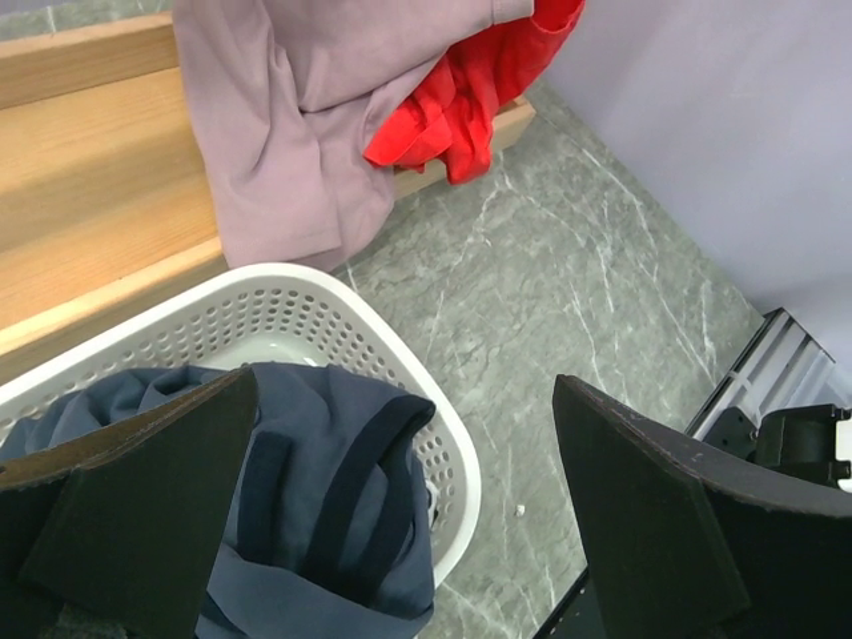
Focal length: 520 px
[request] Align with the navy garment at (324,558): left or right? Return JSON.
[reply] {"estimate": "left"}
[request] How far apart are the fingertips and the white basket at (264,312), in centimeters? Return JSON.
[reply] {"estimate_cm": 26.9}
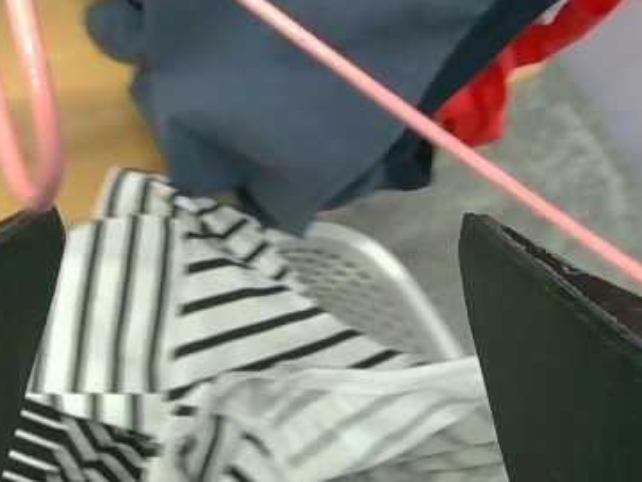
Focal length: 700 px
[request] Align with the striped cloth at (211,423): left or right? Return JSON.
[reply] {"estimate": "left"}
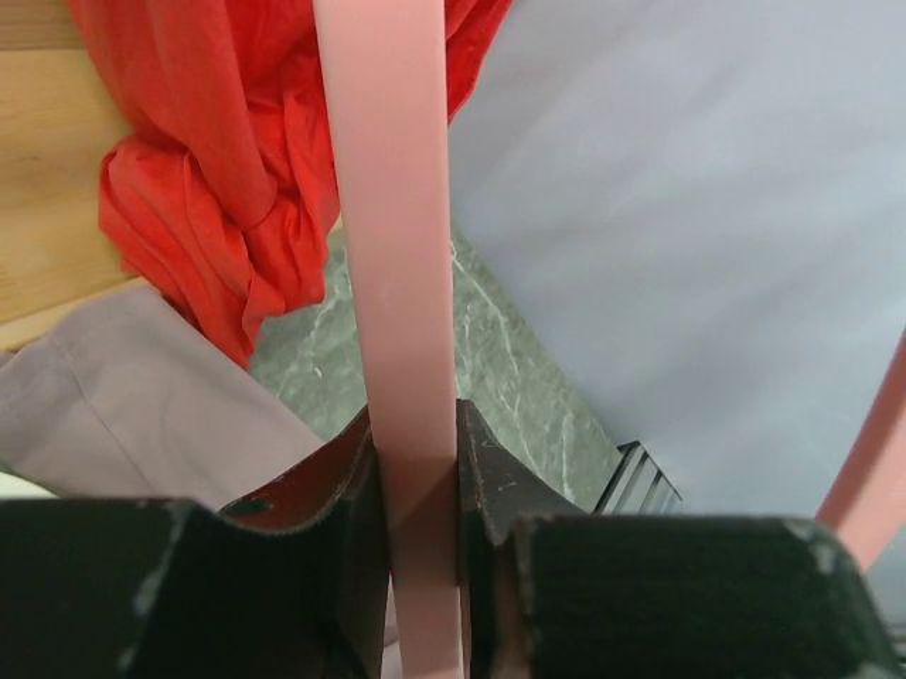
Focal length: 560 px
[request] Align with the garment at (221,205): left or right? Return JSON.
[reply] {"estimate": "left"}
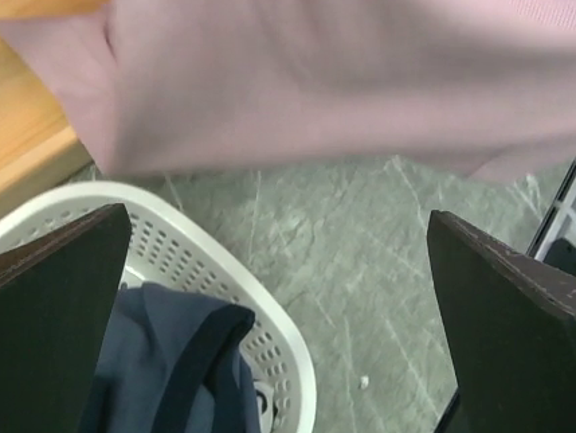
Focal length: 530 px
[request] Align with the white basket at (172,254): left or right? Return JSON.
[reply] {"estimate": "left"}
